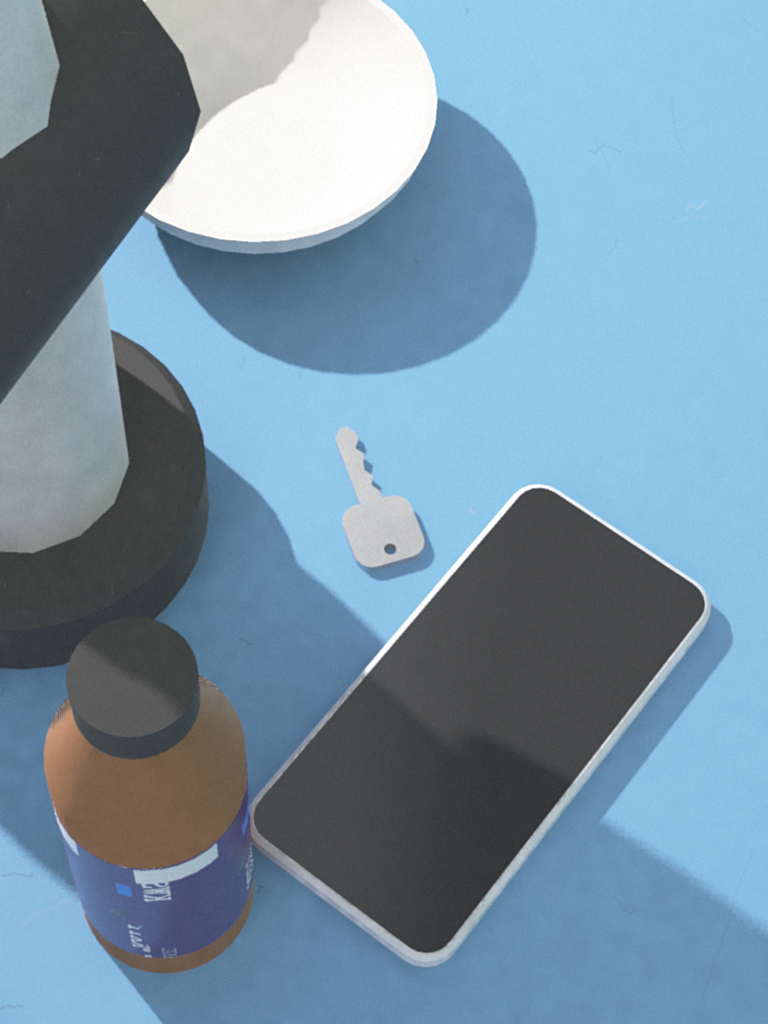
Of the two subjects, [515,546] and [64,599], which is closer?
[64,599]

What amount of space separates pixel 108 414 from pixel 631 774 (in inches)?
7.46

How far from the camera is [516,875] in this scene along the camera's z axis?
60.6 cm

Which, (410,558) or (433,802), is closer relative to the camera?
(433,802)

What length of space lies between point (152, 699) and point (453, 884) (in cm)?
16.0

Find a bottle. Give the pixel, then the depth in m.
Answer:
(152, 798), 0.489 m

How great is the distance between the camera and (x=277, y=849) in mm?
599

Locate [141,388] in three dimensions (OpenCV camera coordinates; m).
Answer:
(-0.075, -0.038, 0.642)

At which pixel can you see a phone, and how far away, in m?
(478, 724), 0.620 m

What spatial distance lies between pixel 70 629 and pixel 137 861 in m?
0.12

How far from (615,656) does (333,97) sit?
0.777 feet

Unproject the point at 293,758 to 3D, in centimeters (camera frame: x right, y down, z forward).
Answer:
(-2.7, 7.3, 61.3)

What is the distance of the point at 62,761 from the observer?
49.6 cm

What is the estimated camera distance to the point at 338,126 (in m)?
0.73

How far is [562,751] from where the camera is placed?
61.7 cm

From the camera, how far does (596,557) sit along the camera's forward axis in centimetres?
65.0

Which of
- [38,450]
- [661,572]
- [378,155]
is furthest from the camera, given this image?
[378,155]

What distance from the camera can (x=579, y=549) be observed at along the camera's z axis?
0.65 meters

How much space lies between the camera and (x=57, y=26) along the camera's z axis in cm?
48.2
